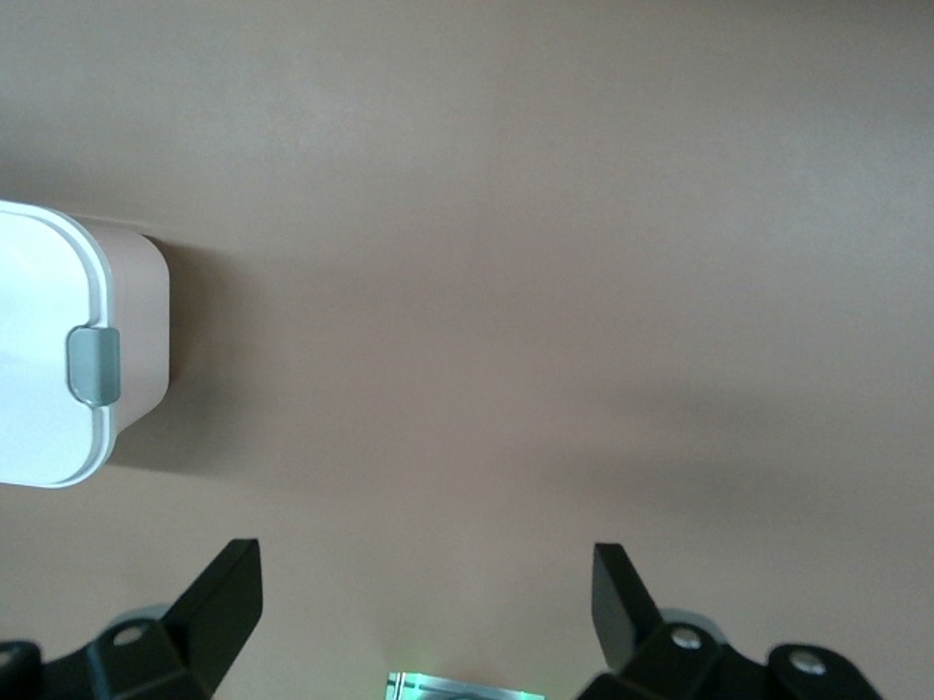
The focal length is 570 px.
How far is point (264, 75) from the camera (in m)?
0.544
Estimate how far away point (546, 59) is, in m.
0.530
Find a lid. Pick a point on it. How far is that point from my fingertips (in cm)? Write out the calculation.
Where the fingertips would meet: pixel (433, 557), depth ≈ 16.4 cm
Lid: pixel (60, 343), depth ≈ 44.6 cm
Ahead = object depth − fingertip depth = 44.6 − 16.4 = 28.2 cm
Right of the fingertips ≈ -31.6 cm
Down from the fingertips ≈ -6.7 cm
Total distance = √(ahead² + right² + down²) = √(28.2² + (-31.6)² + (-6.7)²) = 42.9 cm
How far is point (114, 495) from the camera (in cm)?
65.1
